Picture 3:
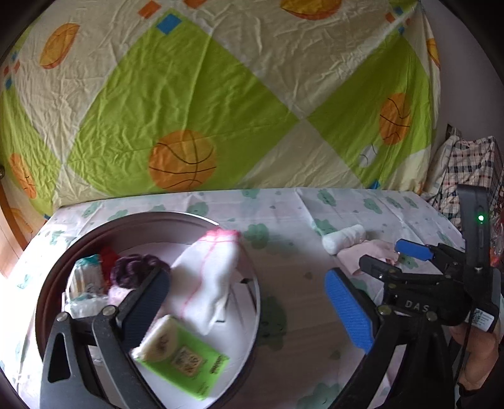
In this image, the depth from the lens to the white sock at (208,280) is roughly one hundred fifty-four millimetres.
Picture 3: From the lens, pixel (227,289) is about one hundred fifty-three millimetres away.
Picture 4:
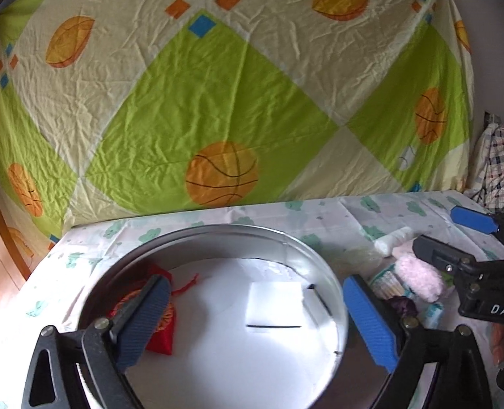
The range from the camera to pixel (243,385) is one hundred fifty-two millimetres.
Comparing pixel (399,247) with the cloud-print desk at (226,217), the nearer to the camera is pixel (399,247).
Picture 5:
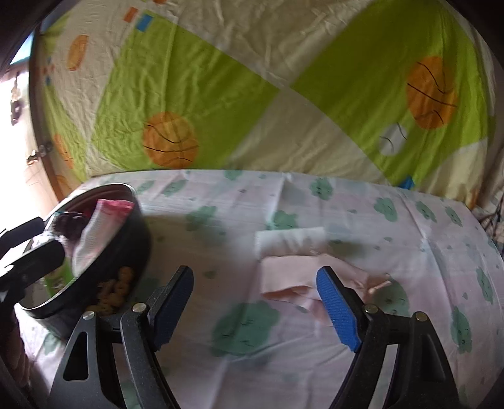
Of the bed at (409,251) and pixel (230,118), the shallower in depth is the bed at (409,251).
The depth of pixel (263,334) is one hundred forty-seven millimetres.
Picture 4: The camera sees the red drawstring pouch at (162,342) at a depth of one hundred eighty-one millimetres.
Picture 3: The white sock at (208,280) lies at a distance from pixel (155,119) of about three hundred twelve millimetres.
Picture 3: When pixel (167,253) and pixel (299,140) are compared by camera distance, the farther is pixel (299,140).
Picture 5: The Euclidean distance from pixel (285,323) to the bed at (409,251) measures one hundred ninety-two millimetres.
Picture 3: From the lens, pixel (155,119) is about three hundred two millimetres away.
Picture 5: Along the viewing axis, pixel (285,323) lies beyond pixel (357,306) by eighty-three millimetres.
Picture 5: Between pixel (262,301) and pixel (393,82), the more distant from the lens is pixel (393,82).
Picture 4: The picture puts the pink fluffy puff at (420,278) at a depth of one hundred seventy-three millimetres.
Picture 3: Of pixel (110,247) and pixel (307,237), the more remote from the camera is pixel (307,237).
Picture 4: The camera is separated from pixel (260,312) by two hundred thirty-four millimetres.
